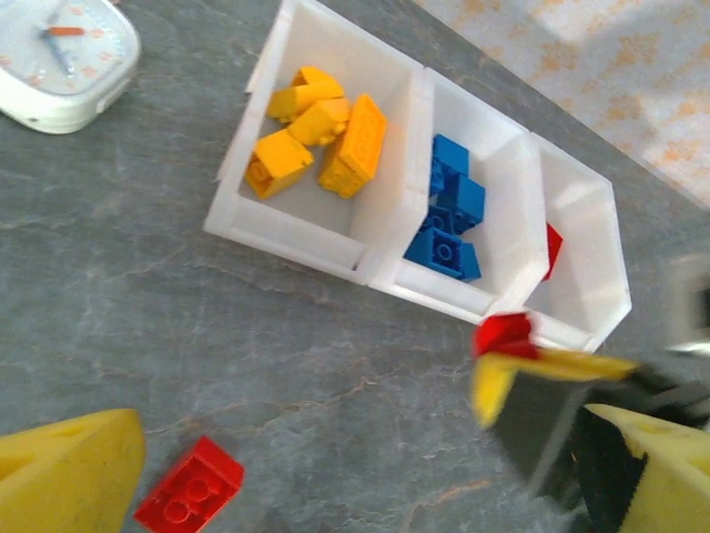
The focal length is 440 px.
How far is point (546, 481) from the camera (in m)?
0.191
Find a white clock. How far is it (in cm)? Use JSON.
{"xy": [70, 52], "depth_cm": 26.2}
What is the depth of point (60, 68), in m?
0.255
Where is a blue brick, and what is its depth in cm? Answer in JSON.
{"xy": [435, 249], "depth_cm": 34.5}
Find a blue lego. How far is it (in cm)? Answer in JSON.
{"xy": [462, 197], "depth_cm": 39.0}
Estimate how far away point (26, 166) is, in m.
0.259
